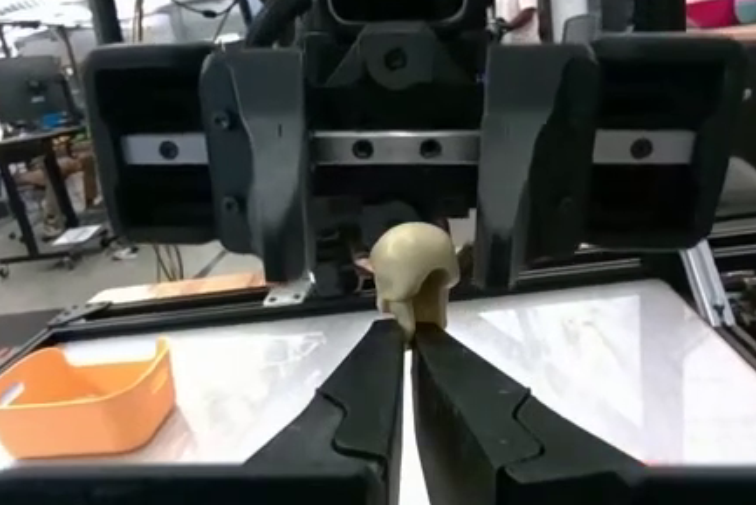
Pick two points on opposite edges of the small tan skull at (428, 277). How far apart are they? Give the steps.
Actual size ≈ 1.7 cm
Edges: (376, 288), (458, 271)
Size in pixels = √((458 - 376)² + (288 - 271)²) = 84 px
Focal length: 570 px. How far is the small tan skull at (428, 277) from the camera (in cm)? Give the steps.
Distance from the camera = focal length × actual size / size in pixels = 570 × 1.7 / 84 = 11.5 cm
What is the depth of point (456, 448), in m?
0.07
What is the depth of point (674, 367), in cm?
44.9
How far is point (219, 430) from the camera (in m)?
0.47
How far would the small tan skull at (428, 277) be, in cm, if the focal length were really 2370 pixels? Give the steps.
Distance from the camera = focal length × actual size / size in pixels = 2370 × 1.7 / 84 = 48.0 cm
